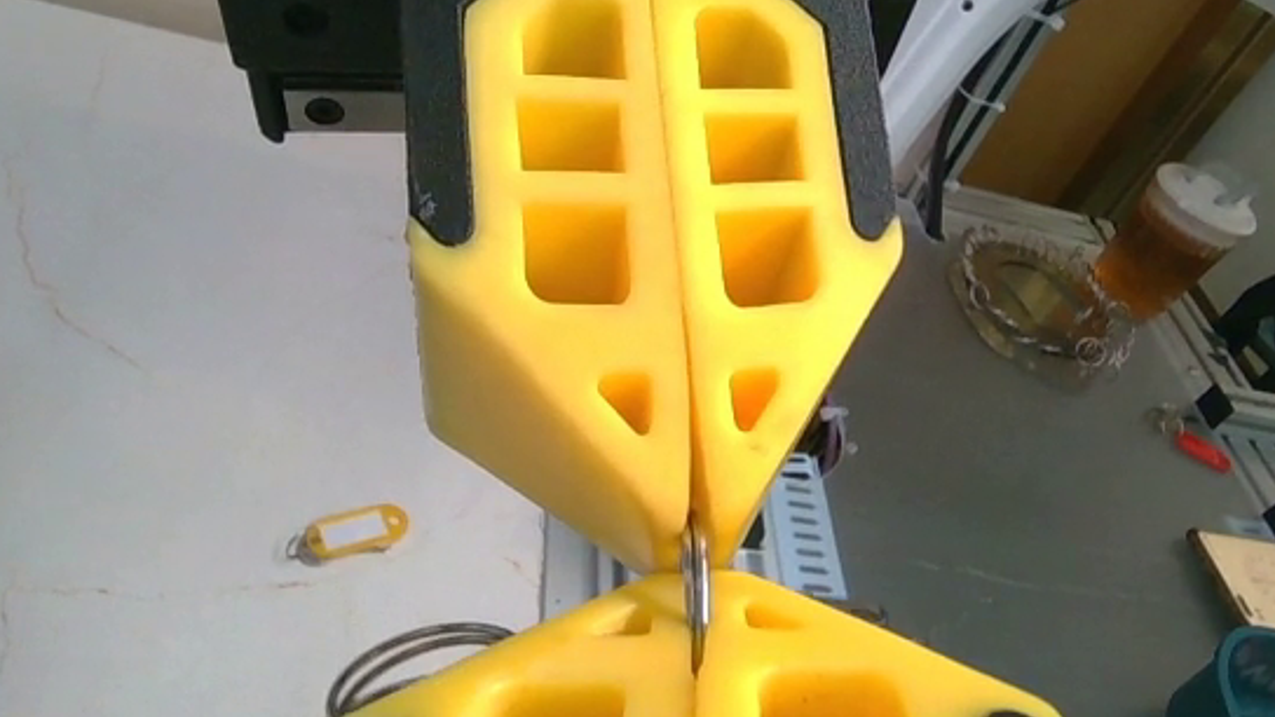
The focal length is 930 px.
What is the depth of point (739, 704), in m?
0.066
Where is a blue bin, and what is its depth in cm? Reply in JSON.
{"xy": [1269, 678], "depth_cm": 54.5}
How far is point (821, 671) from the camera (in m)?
0.072
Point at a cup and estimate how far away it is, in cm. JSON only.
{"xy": [1194, 212], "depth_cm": 75.6}
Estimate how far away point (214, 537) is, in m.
0.430
